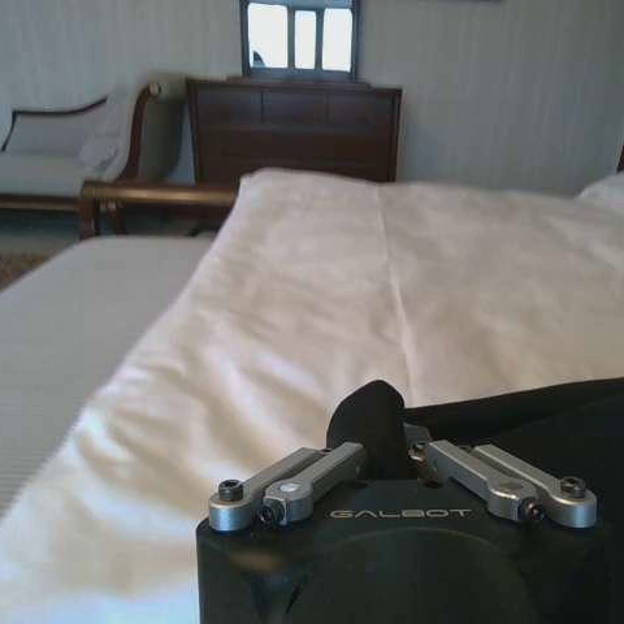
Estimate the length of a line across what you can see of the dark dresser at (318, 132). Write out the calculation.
True size ≈ 111.8 cm
Edges: (193, 132), (397, 132)
Apparent size = 397 - 193 = 204 px
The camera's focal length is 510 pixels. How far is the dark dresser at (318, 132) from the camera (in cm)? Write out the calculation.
Depth = focal length × true size / apparent size = 510 × 111.8 / 204 = 279.5 cm
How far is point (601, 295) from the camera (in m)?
0.711
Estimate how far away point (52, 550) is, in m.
0.296
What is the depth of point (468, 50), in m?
3.090
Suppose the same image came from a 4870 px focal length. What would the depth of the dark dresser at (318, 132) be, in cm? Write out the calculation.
Depth = focal length × true size / apparent size = 4870 × 111.8 / 204 = 2669.0 cm
